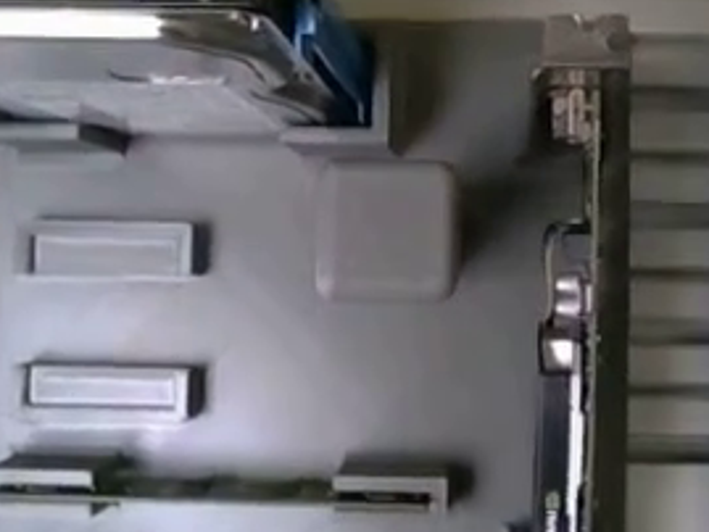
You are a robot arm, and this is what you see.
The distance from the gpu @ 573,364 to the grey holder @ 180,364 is 14.2 cm.
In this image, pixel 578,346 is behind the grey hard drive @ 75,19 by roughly 5.9 cm.
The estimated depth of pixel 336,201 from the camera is 21.1 cm.
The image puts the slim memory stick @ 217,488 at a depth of 34.3 cm.
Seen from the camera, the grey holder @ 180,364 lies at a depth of 35.4 cm.
